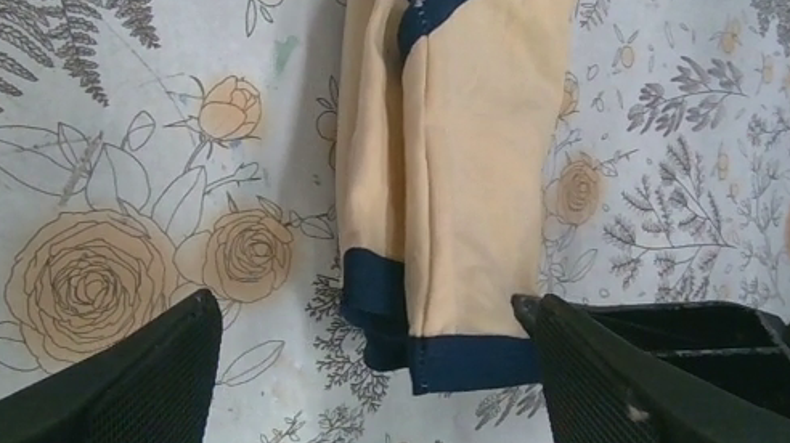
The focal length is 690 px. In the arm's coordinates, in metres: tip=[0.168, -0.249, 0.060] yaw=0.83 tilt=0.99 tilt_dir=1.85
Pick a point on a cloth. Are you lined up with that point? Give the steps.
Cloth: at (460, 12)
Where the gripper would land if lowered vertically: (257, 276)
Error right in the picture ≈ 0.051 m
Error up in the picture ≈ 0.075 m
Picture right, in the arm's axes = (cos(yaw), sin(yaw)) = (cos(0.83), sin(0.83)) = (0.675, 0.738)
Picture up, in the arm's axes = (-sin(yaw), cos(yaw)) = (-0.738, 0.675)
Move = error right × picture right + error up × picture up = 0.051 × (0.675, 0.738) + 0.075 × (-0.738, 0.675) = (-0.021, 0.088) m
Target = tip + move = (0.168, -0.249) + (-0.021, 0.088) = (0.147, -0.161) m
Distance to move = √((-0.021)² + 0.088²) = 0.090 m
Lined up (within 0.02 m)? 0.090 ≥ 0.02, so no
